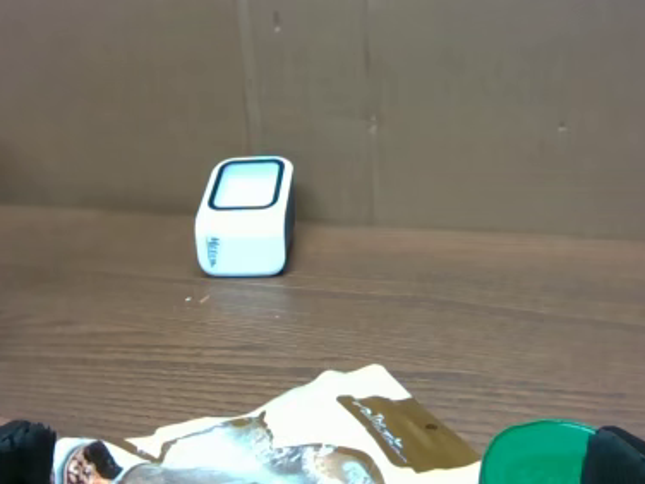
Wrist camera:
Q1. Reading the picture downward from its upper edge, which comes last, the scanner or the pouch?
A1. the pouch

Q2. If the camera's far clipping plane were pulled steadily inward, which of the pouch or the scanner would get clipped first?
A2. the scanner

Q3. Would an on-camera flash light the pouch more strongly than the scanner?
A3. yes

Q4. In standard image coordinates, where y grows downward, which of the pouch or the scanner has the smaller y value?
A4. the scanner

